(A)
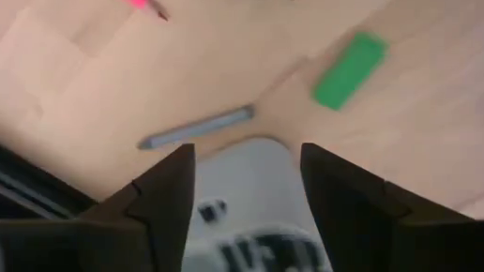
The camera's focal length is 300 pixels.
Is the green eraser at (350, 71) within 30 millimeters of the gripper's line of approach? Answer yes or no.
no
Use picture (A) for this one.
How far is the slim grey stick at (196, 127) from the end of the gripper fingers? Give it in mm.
105
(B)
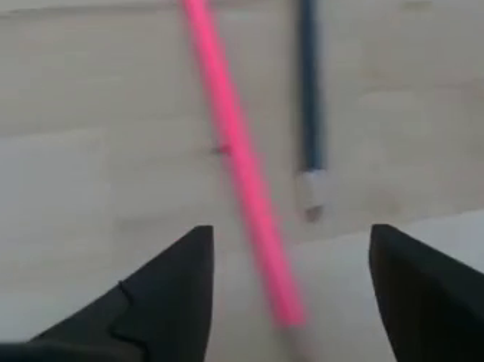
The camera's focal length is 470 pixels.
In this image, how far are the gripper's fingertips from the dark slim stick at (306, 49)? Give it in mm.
92
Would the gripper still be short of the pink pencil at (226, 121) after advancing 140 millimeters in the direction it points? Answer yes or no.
no
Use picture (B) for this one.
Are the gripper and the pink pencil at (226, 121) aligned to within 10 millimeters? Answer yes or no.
no
